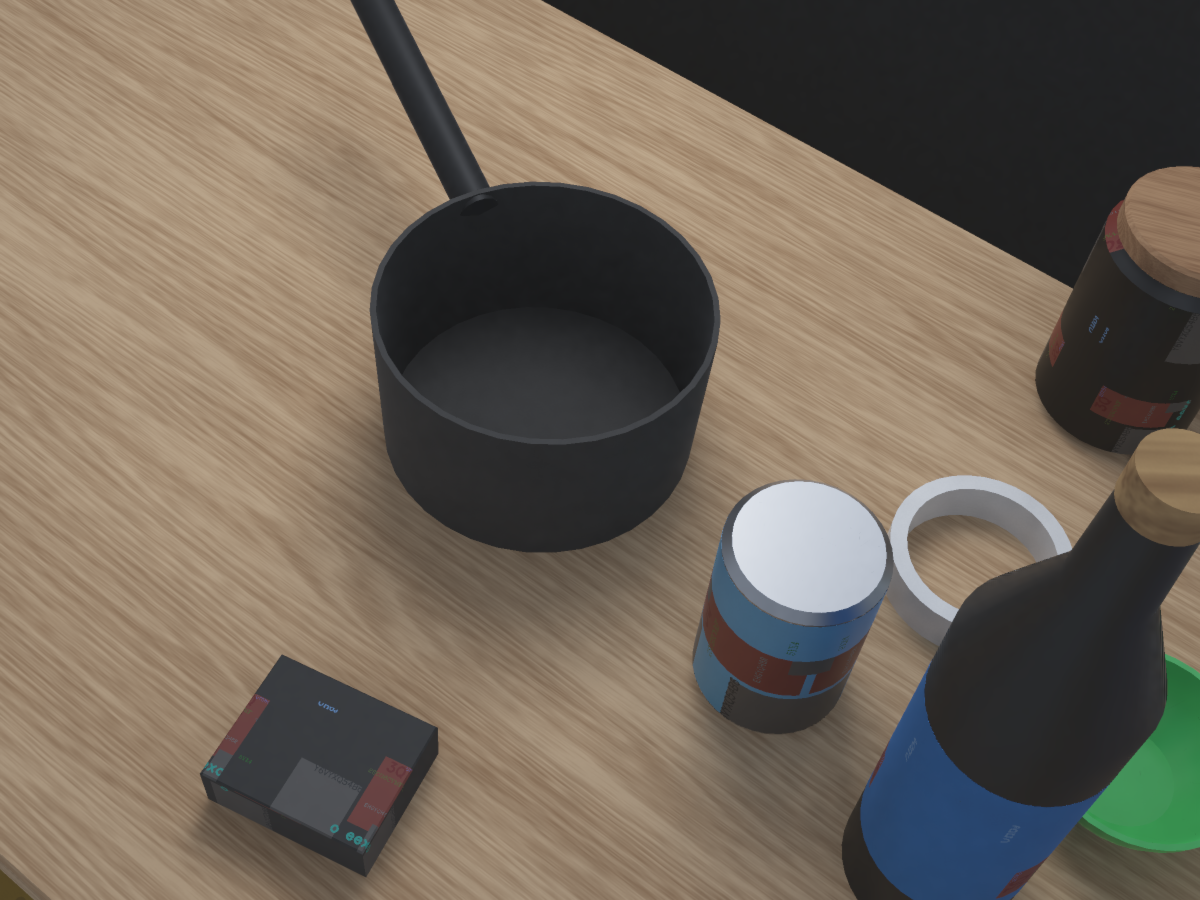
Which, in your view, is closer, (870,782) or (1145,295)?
(870,782)

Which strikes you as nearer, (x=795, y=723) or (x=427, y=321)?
(x=795, y=723)

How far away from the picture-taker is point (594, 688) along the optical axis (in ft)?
2.309

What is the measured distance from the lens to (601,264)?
0.804m

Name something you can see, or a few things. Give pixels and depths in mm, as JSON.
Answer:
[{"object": "can", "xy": [789, 604], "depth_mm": 611}, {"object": "box", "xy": [321, 764], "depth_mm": 641}]

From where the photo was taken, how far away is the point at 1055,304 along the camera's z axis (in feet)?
2.871

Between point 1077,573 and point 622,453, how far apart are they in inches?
10.59

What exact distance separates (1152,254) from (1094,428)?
0.120 metres

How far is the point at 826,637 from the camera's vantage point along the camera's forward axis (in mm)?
619

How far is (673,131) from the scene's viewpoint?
3.087 ft

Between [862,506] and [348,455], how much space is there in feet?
0.914

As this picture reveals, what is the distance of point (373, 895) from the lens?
0.638 m

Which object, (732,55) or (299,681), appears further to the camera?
(732,55)

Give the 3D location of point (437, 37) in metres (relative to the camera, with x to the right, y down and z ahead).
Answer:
(-0.107, -0.272, 0.979)

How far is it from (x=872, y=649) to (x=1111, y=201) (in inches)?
20.92

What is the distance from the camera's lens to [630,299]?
81.2 cm

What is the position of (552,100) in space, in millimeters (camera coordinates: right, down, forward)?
(-30, -224, 950)

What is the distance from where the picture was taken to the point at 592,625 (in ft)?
2.376
